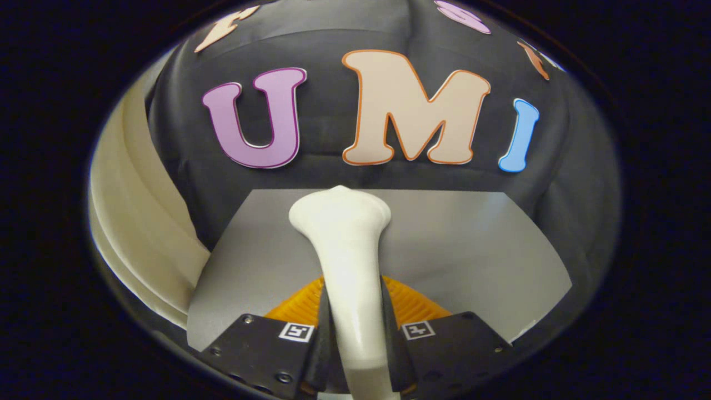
Pixel 455,203 has a depth from the camera of 0.387 m.
The segment joining pixel 339,153 and the black cloth wall at pixel 333,166 has a length of 0.047 m.
As the crow flies, pixel 455,203 to pixel 273,281 is 0.409 m.
Along the camera's viewing axis, pixel 243,167 is 0.439 m out.
